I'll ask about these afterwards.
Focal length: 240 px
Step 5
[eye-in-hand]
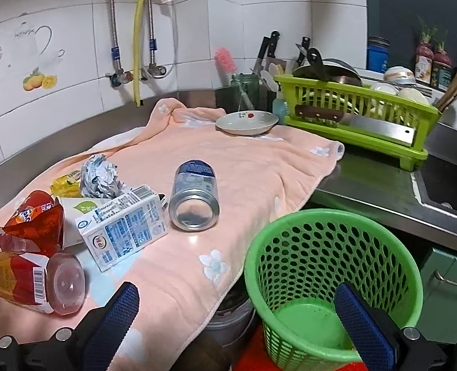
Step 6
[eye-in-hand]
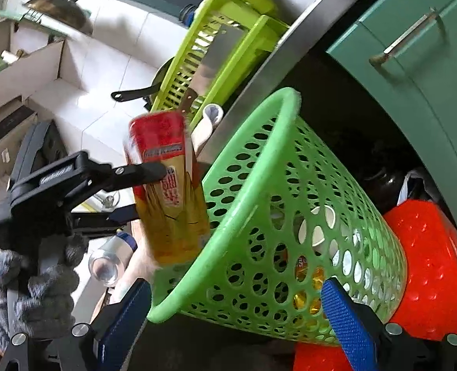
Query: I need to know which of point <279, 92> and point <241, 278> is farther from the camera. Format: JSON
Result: {"result": "point <279, 92>"}
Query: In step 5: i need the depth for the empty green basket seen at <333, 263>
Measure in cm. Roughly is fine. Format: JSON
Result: {"result_cm": 43}
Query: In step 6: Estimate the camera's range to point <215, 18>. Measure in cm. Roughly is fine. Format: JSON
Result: {"result_cm": 43}
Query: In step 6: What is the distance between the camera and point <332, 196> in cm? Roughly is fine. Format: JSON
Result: {"result_cm": 17}
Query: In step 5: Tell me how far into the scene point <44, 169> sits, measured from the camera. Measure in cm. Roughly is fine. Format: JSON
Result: {"result_cm": 49}
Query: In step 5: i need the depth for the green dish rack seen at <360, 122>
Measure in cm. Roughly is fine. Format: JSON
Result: {"result_cm": 50}
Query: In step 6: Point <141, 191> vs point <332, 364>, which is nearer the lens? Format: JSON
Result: {"result": "point <141, 191>"}
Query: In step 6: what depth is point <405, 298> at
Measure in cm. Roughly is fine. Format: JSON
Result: {"result_cm": 20}
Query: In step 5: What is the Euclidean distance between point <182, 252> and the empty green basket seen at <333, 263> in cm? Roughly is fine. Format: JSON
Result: {"result_cm": 32}
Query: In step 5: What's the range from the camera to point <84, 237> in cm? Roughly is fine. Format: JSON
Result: {"result_cm": 23}
